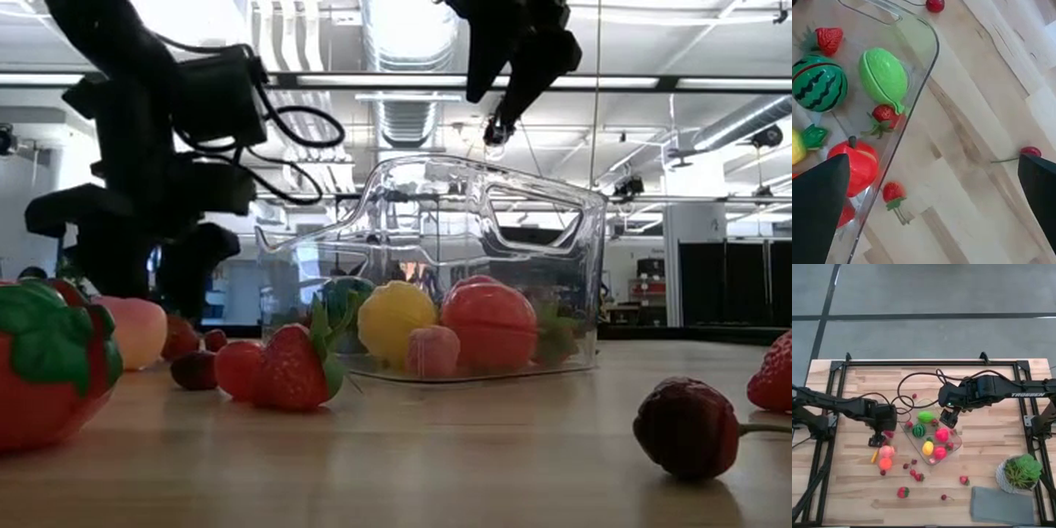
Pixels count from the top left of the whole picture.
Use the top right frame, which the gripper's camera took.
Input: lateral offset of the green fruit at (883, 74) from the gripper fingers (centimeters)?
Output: left: 4.9
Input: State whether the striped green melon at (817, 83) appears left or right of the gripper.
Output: left
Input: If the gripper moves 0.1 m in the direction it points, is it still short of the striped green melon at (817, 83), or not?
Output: yes
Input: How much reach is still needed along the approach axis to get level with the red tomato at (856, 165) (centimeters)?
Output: 13.3
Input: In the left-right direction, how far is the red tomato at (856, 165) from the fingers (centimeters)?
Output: left: 7.3
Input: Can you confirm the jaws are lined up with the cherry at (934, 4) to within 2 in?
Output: no
